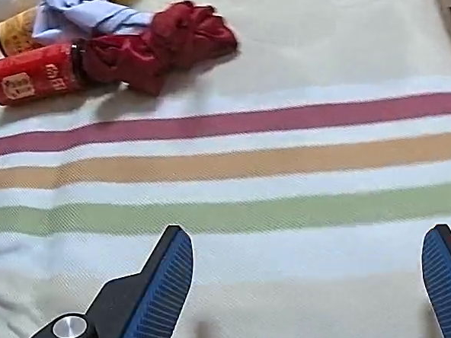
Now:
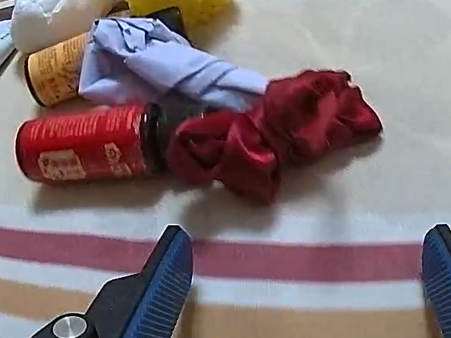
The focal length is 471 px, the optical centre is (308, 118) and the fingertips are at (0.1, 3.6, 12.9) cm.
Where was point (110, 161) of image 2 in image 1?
[50, 77]
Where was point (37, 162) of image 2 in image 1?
[2, 85]
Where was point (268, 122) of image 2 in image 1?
[153, 38]
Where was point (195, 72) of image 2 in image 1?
[110, 16]
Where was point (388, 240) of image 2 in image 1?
[232, 111]
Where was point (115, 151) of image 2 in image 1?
[53, 69]
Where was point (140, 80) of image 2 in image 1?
[74, 25]
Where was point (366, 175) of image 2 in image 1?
[224, 73]
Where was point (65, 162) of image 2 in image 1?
[20, 82]
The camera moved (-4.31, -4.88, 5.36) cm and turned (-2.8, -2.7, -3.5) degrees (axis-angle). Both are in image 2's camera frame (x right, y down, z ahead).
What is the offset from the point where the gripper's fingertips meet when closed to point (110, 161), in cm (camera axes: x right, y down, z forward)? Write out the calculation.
Same point in image 1: (50, 77)
Lens distortion: too large to triangulate
Depth by eye ≈ 14.2 cm
Right of the camera ≈ -6.4 cm
Down from the camera ≈ 1.4 cm
From the fingertips = (right, down, depth) − fingertips = (-6.4, 1.4, 14.2) − (0.1, 3.6, 12.9) = (-6.5, -2.2, 1.3) cm
Is that point where the fingertips would close? no
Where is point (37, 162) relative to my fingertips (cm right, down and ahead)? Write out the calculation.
Same point in image 1: (2, 85)
Lens distortion: too large to triangulate
Depth by eye ≈ 14.1 cm
Right of the camera ≈ -9.2 cm
Down from the camera ≈ 1.5 cm
From the fingertips = (right, down, depth) − fingertips = (-9.2, 1.5, 14.1) − (0.1, 3.6, 12.9) = (-9.3, -2.1, 1.2) cm
Is that point where the fingertips would close? no
